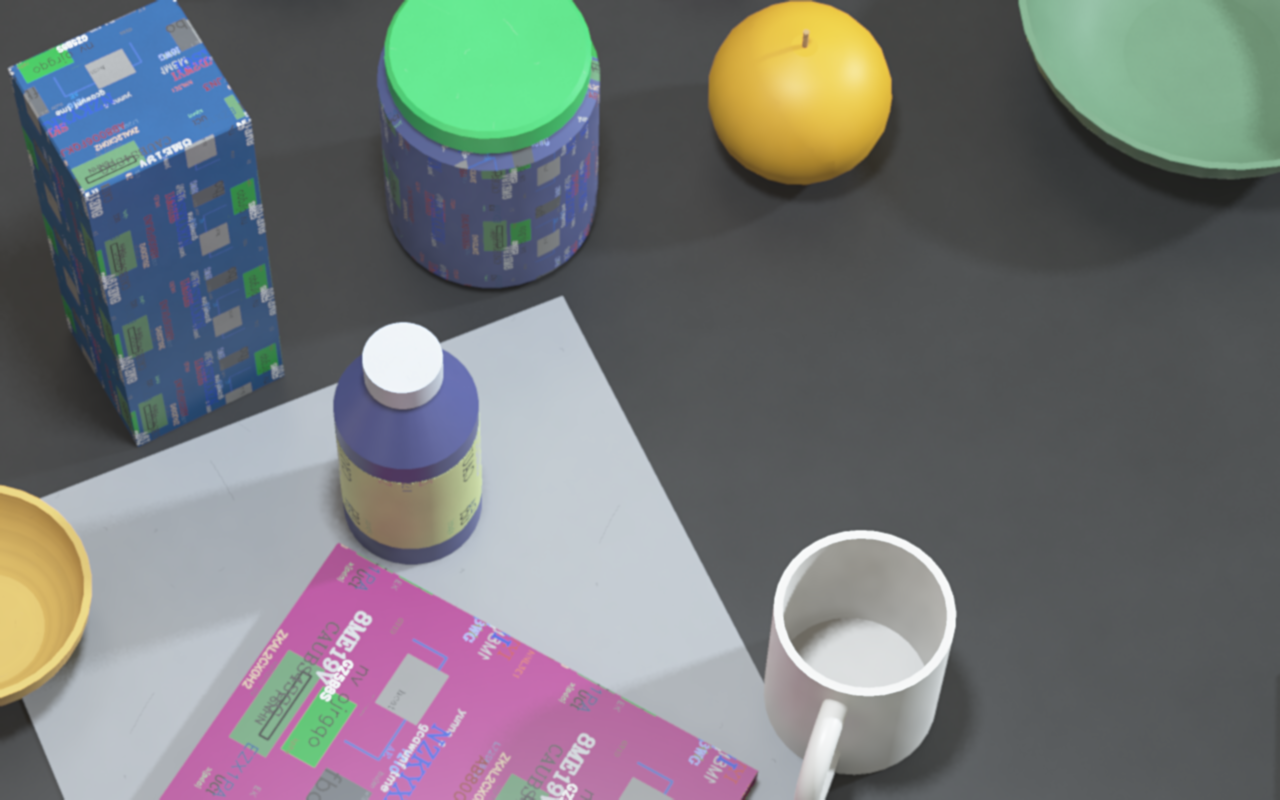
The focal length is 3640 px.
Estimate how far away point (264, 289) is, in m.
1.440
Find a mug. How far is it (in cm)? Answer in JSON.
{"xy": [860, 640], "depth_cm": 145.1}
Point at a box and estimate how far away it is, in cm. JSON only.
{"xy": [152, 217], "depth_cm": 135.3}
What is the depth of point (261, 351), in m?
1.480
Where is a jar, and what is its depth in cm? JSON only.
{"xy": [489, 136], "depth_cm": 142.7}
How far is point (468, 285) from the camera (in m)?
1.530
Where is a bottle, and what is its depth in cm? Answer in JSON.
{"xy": [408, 447], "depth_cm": 138.8}
